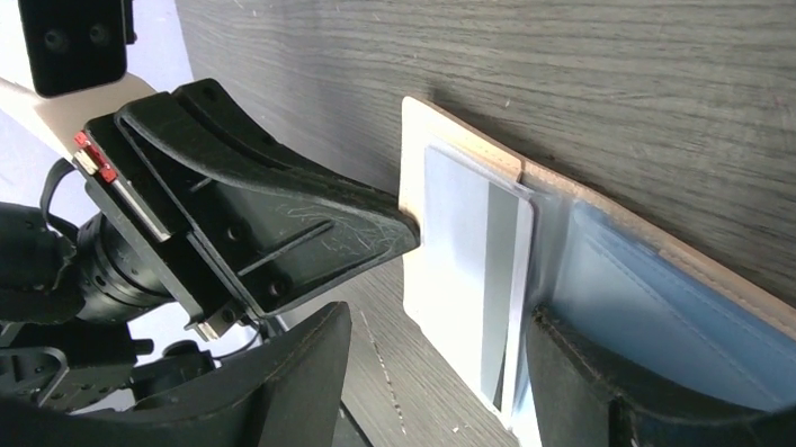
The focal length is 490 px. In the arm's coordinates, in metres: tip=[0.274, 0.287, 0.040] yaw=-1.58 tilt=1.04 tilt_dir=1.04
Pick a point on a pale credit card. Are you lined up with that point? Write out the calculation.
Pale credit card: at (468, 250)
Going straight down, the gripper lands at: (496, 293)
Error right in the image: about -0.014 m
Error up in the image: about 0.011 m
Image right, in the arm's axes = (cos(yaw), sin(yaw)) = (cos(-1.58), sin(-1.58)) = (-0.009, -1.000)
Image up, in the arm's axes = (-sin(yaw), cos(yaw)) = (1.000, -0.009)
Move = error right * image right + error up * image up = -0.014 * (-0.009, -1.000) + 0.011 * (1.000, -0.009) = (0.011, 0.014) m
New position = tip + move = (0.274, 0.287) + (0.011, 0.014) = (0.285, 0.301) m
Distance to move = sqrt(0.011^2 + 0.014^2) = 0.018 m
Lined up (within 0.02 m)? 0.018 < 0.02, so yes
